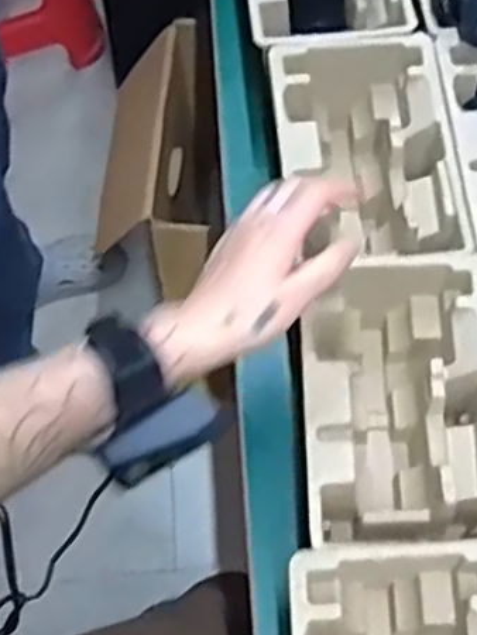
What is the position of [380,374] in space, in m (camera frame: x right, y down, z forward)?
(0.125, 0.051, 0.729)

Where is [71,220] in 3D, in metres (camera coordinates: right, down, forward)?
(-0.359, -0.207, 1.917)

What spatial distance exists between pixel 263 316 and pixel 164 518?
3.210 ft

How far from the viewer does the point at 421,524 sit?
61.2 cm

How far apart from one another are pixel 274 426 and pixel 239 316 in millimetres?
205

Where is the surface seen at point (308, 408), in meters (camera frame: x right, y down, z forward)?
(0.051, 0.066, 0.606)

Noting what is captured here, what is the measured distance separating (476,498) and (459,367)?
3.86 inches

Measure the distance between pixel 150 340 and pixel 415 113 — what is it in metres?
0.361

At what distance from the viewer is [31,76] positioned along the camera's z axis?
1841 millimetres

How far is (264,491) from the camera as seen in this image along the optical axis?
0.693 m

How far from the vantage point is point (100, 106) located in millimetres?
1887

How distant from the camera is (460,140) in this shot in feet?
2.300

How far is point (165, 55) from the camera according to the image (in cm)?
135.4

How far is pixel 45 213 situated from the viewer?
6.254 ft

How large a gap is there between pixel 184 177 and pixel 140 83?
0.548ft

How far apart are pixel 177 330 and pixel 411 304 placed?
0.255m

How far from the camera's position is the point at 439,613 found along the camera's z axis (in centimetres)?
58.4

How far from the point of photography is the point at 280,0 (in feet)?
2.561
